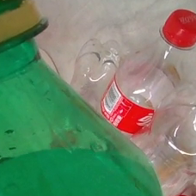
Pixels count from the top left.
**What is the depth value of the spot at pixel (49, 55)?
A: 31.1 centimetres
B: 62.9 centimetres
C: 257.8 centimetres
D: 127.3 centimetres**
B

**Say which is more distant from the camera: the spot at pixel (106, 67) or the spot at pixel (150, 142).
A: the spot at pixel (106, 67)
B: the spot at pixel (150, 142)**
A

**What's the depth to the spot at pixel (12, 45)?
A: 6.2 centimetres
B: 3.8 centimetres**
A

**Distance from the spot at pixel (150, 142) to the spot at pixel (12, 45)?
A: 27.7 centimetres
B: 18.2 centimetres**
A

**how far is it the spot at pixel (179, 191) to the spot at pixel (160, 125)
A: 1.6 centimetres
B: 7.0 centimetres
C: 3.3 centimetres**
B

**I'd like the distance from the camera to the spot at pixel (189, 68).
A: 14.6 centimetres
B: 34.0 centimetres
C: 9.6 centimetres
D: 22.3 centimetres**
B

